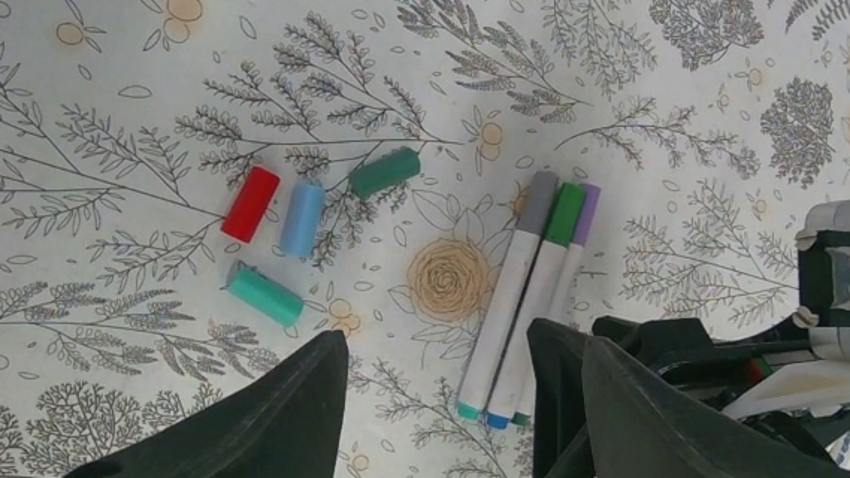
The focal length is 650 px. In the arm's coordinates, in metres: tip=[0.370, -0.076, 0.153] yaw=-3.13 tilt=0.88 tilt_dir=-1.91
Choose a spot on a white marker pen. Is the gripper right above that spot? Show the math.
White marker pen: pixel (525, 239)
Where the gripper would land: (347, 290)
Gap right in the image ≈ 0.081 m
Gap up in the image ≈ 0.022 m
Image right, in the arm's axes = (cos(yaw), sin(yaw)) = (cos(-3.13), sin(-3.13)) = (-1.000, -0.012)
Image up, in the arm's axes = (-sin(yaw), cos(yaw)) = (0.012, -1.000)
Move = gap right * image right + gap up * image up = 0.081 * (-1.000, -0.012) + 0.022 * (0.012, -1.000) = (-0.081, -0.023) m
Target = tip + move = (0.370, -0.076) + (-0.081, -0.023) = (0.289, -0.099) m
Distance to move = sqrt((-0.081)^2 + (-0.023)^2) = 0.084 m
Lined up (within 0.02 m)? 0.084 >= 0.02, so no
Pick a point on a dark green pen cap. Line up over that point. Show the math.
Dark green pen cap: pixel (569, 200)
Where the gripper would land: (347, 290)
Gap right in the image ≈ 0.103 m
Gap up in the image ≈ 0.041 m
Image right, in the arm's axes = (cos(yaw), sin(yaw)) = (cos(-3.13), sin(-3.13)) = (-1.000, -0.012)
Image up, in the arm's axes = (-sin(yaw), cos(yaw)) = (0.012, -1.000)
Move = gap right * image right + gap up * image up = 0.103 * (-1.000, -0.012) + 0.041 * (0.012, -1.000) = (-0.103, -0.042) m
Target = tip + move = (0.370, -0.076) + (-0.103, -0.042) = (0.267, -0.118) m
Distance to move = sqrt((-0.103)^2 + (-0.042)^2) = 0.111 m
Lined up already (within 0.02 m)? 0.111 >= 0.02, so no
